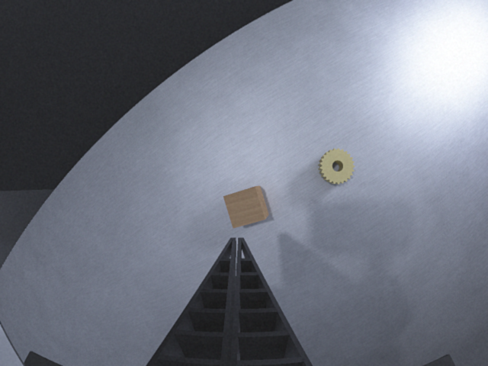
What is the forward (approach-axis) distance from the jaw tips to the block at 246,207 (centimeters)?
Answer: About 6.6 centimeters.
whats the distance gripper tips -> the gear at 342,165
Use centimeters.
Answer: About 10.7 centimeters.
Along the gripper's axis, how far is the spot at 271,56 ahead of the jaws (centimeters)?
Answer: About 13.9 centimeters.
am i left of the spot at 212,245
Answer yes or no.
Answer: No.
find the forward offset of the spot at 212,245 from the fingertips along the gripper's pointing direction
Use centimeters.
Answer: About 8.0 centimeters.
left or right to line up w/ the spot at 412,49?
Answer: Right.
